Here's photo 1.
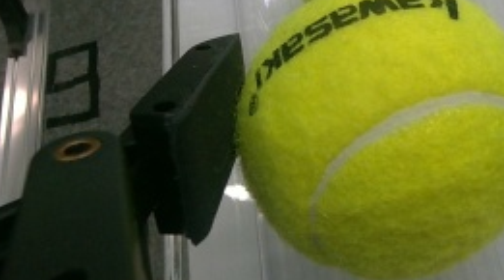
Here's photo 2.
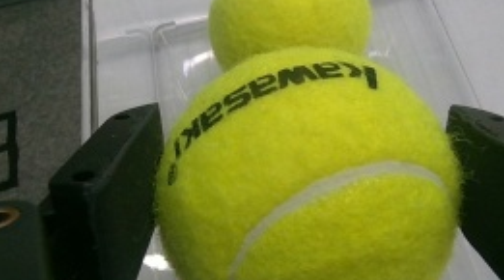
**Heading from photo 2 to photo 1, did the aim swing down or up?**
Down

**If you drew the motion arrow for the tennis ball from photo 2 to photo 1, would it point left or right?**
Right

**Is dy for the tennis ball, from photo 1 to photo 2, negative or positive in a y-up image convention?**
Negative

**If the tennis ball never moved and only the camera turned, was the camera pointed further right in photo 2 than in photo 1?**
Yes

